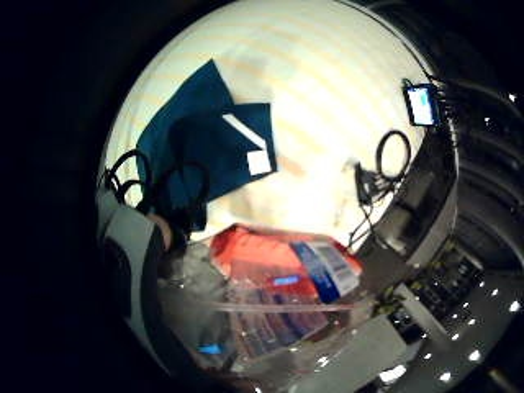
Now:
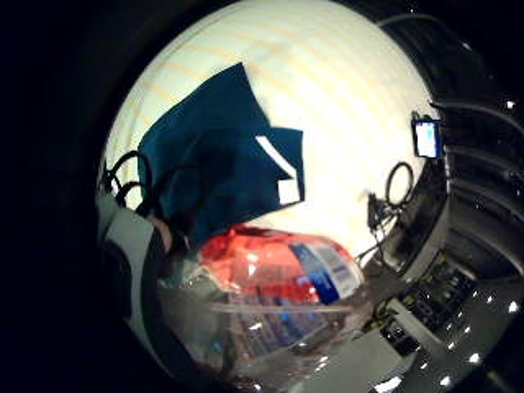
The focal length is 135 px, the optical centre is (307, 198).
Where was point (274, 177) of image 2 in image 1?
[243, 150]
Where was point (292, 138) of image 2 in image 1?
[259, 111]
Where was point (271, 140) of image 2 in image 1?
[238, 116]
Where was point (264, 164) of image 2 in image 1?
[233, 139]
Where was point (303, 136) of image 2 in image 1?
[272, 109]
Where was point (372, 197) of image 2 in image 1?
[359, 168]
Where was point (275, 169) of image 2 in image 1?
[244, 142]
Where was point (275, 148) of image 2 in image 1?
[243, 122]
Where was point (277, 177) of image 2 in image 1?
[246, 150]
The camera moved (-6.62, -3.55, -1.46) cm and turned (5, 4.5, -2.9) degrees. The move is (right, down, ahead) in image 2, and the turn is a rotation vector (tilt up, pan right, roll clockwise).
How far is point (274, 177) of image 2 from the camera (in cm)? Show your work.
In image 1: (243, 150)
Lens distortion: too large to triangulate
Depth by eye ≈ 22.0 cm
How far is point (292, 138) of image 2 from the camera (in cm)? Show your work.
In image 1: (259, 111)
Lens distortion: too large to triangulate
Depth by eye ≈ 21.3 cm
